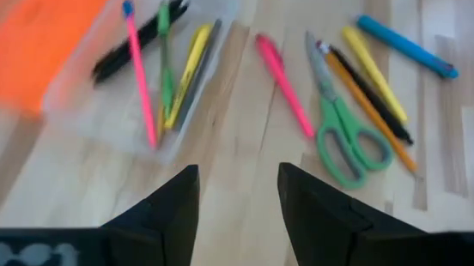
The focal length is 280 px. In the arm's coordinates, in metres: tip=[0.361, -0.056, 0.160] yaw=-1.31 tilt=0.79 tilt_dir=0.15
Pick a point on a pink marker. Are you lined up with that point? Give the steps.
Pink marker: pixel (272, 58)
Going straight down, the gripper lands at: (209, 224)
Gap right in the picture ≈ 0.070 m
Gap up in the picture ≈ 0.180 m
Picture right, in the arm's axes = (cos(yaw), sin(yaw)) = (cos(-1.31), sin(-1.31)) = (0.258, -0.966)
Picture up, in the arm's axes = (-sin(yaw), cos(yaw)) = (0.966, 0.258)
Move = gap right × picture right + gap up × picture up = 0.070 × (0.258, -0.966) + 0.180 × (0.966, 0.258) = (0.192, -0.021) m
Target = tip + move = (0.361, -0.056) + (0.192, -0.021) = (0.553, -0.077) m
Distance to move = √(0.192² + (-0.021)²) = 0.193 m
Lined up (within 0.02 m)? 0.193 ≥ 0.02, so no
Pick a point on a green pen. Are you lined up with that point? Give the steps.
Green pen: pixel (164, 21)
Going straight down, the gripper lands at: (209, 224)
Gap right in the picture ≈ -0.054 m
Gap up in the picture ≈ 0.206 m
Picture right, in the arm's axes = (cos(yaw), sin(yaw)) = (cos(-1.31), sin(-1.31)) = (0.258, -0.966)
Picture up, in the arm's axes = (-sin(yaw), cos(yaw)) = (0.966, 0.258)
Move = gap right × picture right + gap up × picture up = -0.054 × (0.258, -0.966) + 0.206 × (0.966, 0.258) = (0.185, 0.105) m
Target = tip + move = (0.361, -0.056) + (0.185, 0.105) = (0.546, 0.049) m
Distance to move = √(0.185² + 0.105²) = 0.213 m
Lined up (within 0.02 m)? 0.213 ≥ 0.02, so no
